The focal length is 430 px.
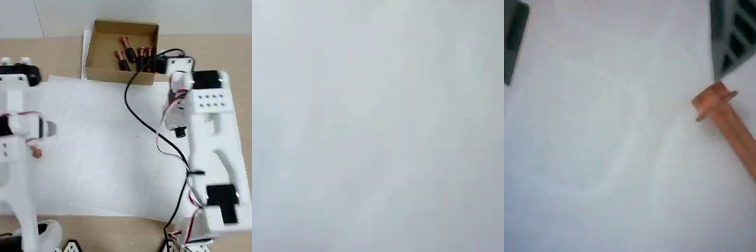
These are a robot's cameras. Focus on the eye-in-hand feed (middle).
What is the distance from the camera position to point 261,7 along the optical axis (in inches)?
8.14

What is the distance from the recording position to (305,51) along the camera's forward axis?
0.704 ft

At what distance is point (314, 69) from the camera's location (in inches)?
8.61

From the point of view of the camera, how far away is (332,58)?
0.705 ft
